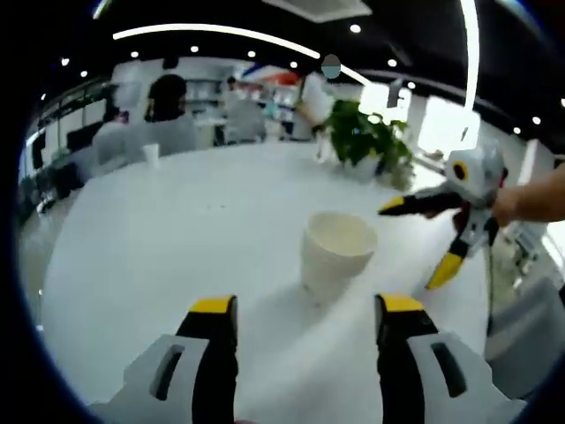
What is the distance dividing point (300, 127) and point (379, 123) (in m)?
0.981

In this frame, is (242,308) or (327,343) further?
(242,308)

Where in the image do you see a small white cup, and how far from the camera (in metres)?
[151,155], 0.524 metres

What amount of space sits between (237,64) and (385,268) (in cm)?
571.0

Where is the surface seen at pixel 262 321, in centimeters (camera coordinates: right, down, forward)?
(-4.6, 12.4, 19.4)

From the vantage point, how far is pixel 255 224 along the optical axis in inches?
14.11

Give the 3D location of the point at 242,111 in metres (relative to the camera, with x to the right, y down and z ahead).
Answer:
(-0.758, -1.344, 2.066)

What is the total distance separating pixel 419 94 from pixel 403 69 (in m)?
1.050

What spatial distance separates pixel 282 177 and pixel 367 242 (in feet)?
1.516

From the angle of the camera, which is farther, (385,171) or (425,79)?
(425,79)

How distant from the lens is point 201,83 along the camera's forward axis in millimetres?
3301

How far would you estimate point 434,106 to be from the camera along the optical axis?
353.7 cm

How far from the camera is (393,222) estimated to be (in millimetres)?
457

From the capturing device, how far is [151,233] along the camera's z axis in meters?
0.275

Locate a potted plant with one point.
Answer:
[362,141]

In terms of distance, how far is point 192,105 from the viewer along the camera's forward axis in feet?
11.199

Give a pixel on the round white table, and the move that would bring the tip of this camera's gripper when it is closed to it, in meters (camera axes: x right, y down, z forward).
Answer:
(168, 230), offset (-0.253, -0.024, 0.170)

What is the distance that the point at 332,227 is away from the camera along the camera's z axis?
0.680 feet

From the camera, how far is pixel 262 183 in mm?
538

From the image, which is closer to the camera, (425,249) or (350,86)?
(425,249)
